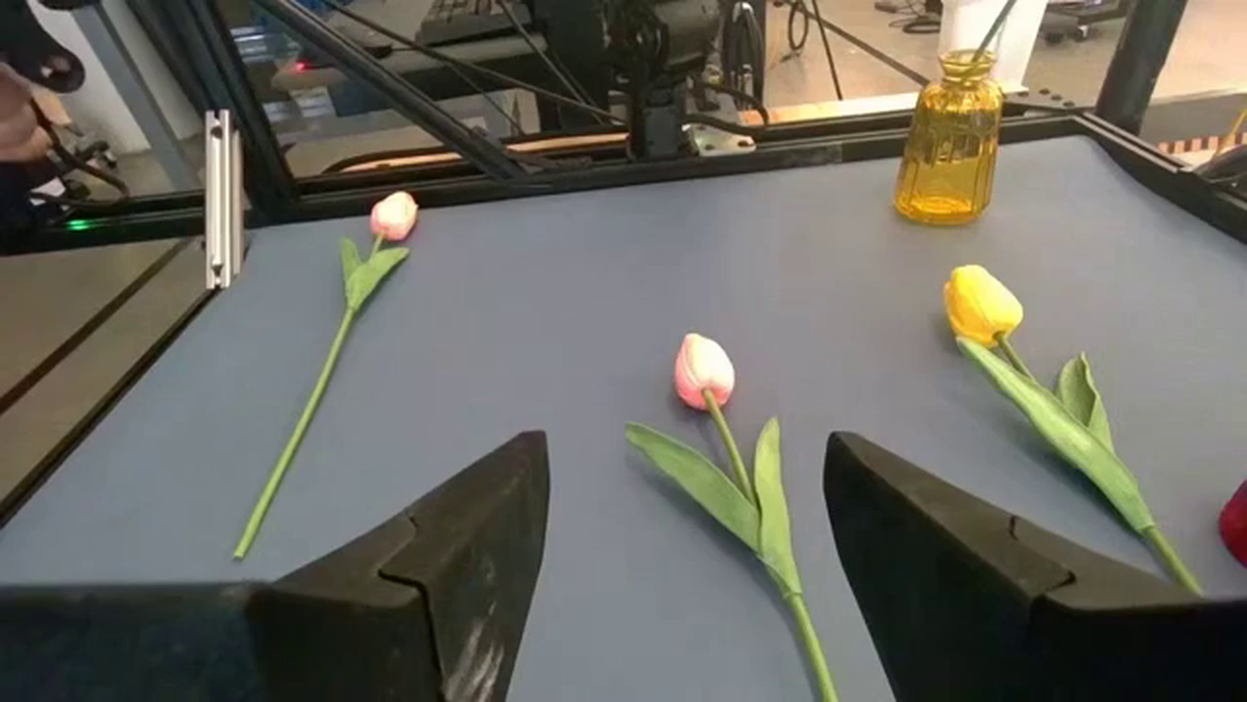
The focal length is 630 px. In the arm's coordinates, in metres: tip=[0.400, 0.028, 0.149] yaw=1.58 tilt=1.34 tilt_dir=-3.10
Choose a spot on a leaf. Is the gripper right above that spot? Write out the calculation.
Leaf: at (690, 468)
Going straight down, the gripper lands: below the picture
Gap right in the picture ≈ 0.000 m
Gap up in the picture ≈ 0.125 m
Picture right, in the arm's axes = (cos(yaw), sin(yaw)) = (cos(1.58), sin(1.58)) = (-0.009, 1.000)
Picture up, in the arm's axes = (-sin(yaw), cos(yaw)) = (-1.000, -0.009)
Move = gap right * picture right + gap up * picture up = 0.000 * (-0.009, 1.000) + 0.125 * (-1.000, -0.009) = (-0.125, -0.001) m
Goal = tip + move = (0.400, 0.028) + (-0.125, -0.001) = (0.275, 0.027) m
Distance to move = sqrt((-0.125)^2 + (-0.001)^2) = 0.125 m
Lined up (within 0.02 m)? 0.125 >= 0.02, so no
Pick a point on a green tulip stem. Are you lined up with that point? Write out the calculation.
Green tulip stem: at (1154, 535)
Going straight down, the gripper lands: below the picture
Gap right in the picture ≈ 0.181 m
Gap up in the picture ≈ 0.085 m
Picture right, in the arm's axes = (cos(yaw), sin(yaw)) = (cos(1.58), sin(1.58)) = (-0.009, 1.000)
Picture up, in the arm's axes = (-sin(yaw), cos(yaw)) = (-1.000, -0.009)
Move = gap right * picture right + gap up * picture up = 0.181 * (-0.009, 1.000) + 0.085 * (-1.000, -0.009) = (-0.087, 0.180) m
Goal = tip + move = (0.400, 0.028) + (-0.087, 0.180) = (0.313, 0.208) m
Distance to move = sqrt((-0.087)^2 + 0.180^2) = 0.200 m
Lined up (within 0.02 m)? 0.200 >= 0.02, so no
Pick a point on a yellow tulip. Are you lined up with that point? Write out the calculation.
Yellow tulip: at (981, 303)
Going straight down, the gripper lands: below the picture
Gap right in the picture ≈ 0.164 m
Gap up in the picture ≈ 0.214 m
Picture right, in the arm's axes = (cos(yaw), sin(yaw)) = (cos(1.58), sin(1.58)) = (-0.009, 1.000)
Picture up, in the arm's axes = (-sin(yaw), cos(yaw)) = (-1.000, -0.009)
Move = gap right * picture right + gap up * picture up = 0.164 * (-0.009, 1.000) + 0.214 * (-1.000, -0.009) = (-0.215, 0.162) m
Goal = tip + move = (0.400, 0.028) + (-0.215, 0.162) = (0.185, 0.190) m
Distance to move = sqrt((-0.215)^2 + 0.162^2) = 0.269 m
Lined up (within 0.02 m)? 0.269 >= 0.02, so no
